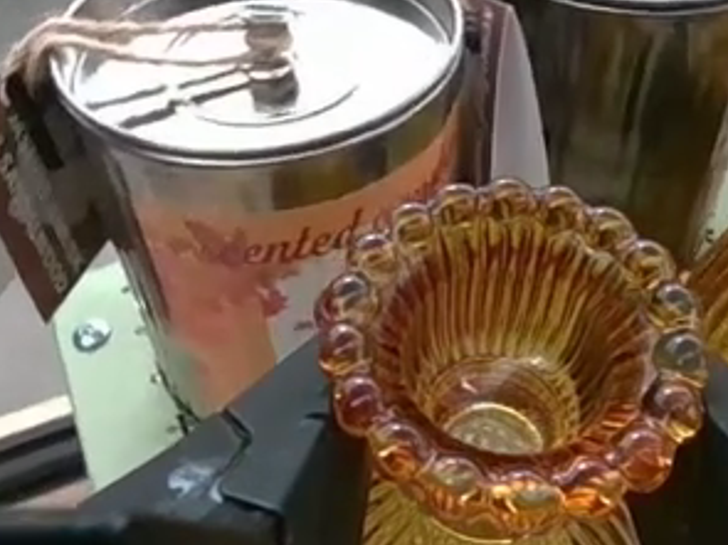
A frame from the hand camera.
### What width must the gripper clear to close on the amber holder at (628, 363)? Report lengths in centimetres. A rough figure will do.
Approximately 4 centimeters

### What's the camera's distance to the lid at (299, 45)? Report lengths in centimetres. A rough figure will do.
Approximately 15 centimeters

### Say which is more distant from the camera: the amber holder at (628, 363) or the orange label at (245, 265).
The orange label

